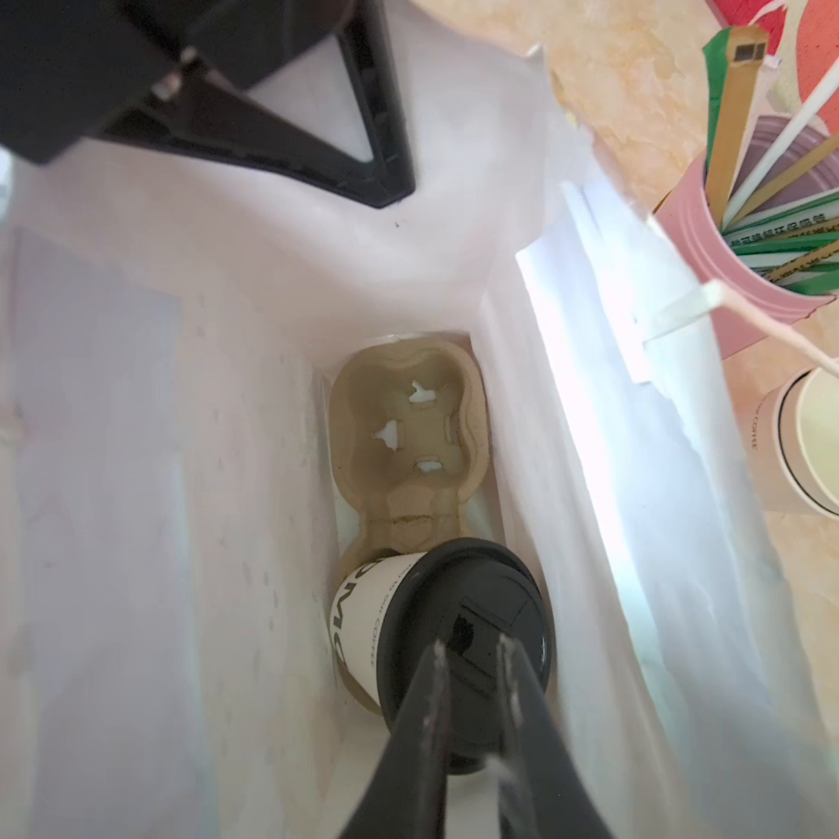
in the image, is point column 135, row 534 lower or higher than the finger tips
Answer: In the image, point column 135, row 534 appears higher than the finger tips.
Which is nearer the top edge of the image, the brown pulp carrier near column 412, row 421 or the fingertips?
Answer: The brown pulp carrier near column 412, row 421 is closer to the top edge than the fingertips.
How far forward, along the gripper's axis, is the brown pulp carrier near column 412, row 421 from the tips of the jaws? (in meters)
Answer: That'd be 0.212 meters.
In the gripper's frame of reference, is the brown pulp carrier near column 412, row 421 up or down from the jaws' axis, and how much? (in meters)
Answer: Move the gripper 0.066 meters down.
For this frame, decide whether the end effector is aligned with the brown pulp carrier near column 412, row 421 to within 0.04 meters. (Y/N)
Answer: N
